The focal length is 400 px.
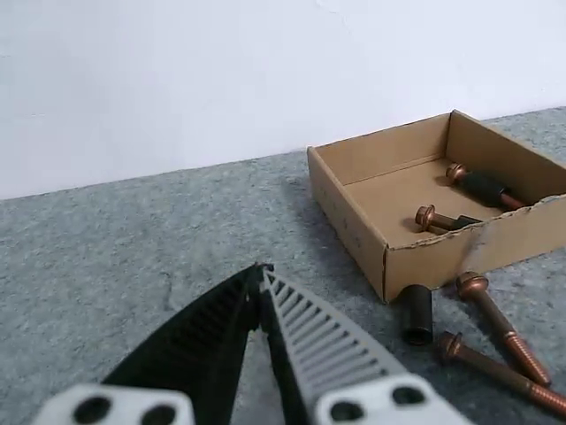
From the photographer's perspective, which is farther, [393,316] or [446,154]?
[446,154]

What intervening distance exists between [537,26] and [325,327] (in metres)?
0.462

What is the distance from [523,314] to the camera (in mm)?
244

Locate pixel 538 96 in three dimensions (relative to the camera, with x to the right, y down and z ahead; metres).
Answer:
(0.294, -0.134, 0.460)

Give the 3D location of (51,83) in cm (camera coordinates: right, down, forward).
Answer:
(-24.0, -13.4, 41.4)

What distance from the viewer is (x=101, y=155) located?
0.462 metres

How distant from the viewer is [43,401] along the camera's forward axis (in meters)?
0.244

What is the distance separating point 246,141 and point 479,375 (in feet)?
1.104

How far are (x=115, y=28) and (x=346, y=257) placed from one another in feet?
1.024

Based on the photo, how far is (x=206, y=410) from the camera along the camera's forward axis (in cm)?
7.6

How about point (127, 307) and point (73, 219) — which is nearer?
point (127, 307)

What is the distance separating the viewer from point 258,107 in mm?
444

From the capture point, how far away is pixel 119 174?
476 mm

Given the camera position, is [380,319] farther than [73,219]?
No

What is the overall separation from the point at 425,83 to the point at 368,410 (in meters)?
0.434

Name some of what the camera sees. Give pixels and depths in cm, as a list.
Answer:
- white wall (220, 72): 41.9 cm

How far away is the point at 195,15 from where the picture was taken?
0.388m

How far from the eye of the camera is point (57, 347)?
0.911ft
